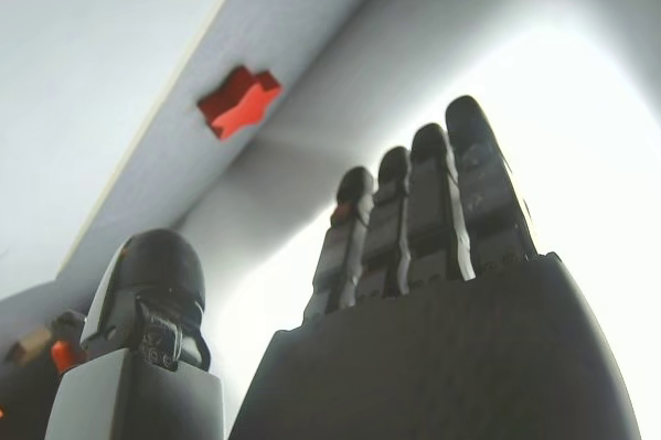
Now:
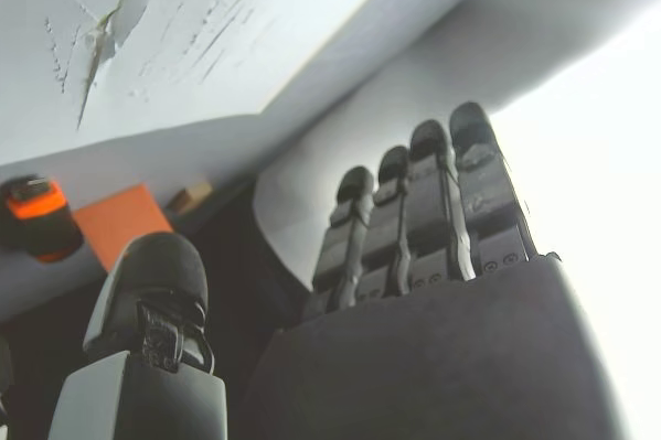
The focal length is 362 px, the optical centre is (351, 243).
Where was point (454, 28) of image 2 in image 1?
[253, 162]
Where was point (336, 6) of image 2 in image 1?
[75, 204]
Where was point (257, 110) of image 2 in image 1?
[53, 276]
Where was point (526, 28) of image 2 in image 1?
[306, 160]
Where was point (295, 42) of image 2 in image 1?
[48, 235]
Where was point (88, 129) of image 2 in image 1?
out of view
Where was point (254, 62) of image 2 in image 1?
[6, 262]
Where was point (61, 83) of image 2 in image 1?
out of view
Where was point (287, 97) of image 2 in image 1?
[88, 254]
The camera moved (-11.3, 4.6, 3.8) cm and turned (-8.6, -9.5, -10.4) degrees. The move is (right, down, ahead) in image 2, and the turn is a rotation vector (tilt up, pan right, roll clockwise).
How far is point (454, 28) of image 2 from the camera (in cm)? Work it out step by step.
Same point in image 1: (253, 162)
Lens distortion: small
Corrected for the turn = (253, 162) rotated by (8.6, 9.5, 10.4) degrees = (333, 94)
Disparity in x = 333 - 454 = -121 px
Pixels from centre = 333 - 351 = -18 px
Depth = (focal length × move right - pixels from centre × move ahead) / disparity = (362 × (-11.3) - (-18) × 3.8) / (-121) = (-4090.6 - (-68.4)) / (-121) = -4022.2 / (-121) = 33.2 cm
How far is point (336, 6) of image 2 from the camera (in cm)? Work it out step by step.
Same point in image 1: (75, 204)
Lens distortion: small
Corrected for the turn = (75, 204) rotated by (8.6, 9.5, 10.4) degrees = (167, 113)
Disparity in x = 167 - 336 = -169 px
Pixels from centre = 167 - 351 = -184 px
Depth = (focal length × move right - pixels from centre × move ahead) / disparity = (362 × (-11.3) - (-184) × 3.8) / (-169) = (-4090.6 - (-699.2)) / (-169) = -3391.4 / (-169) = 20.1 cm
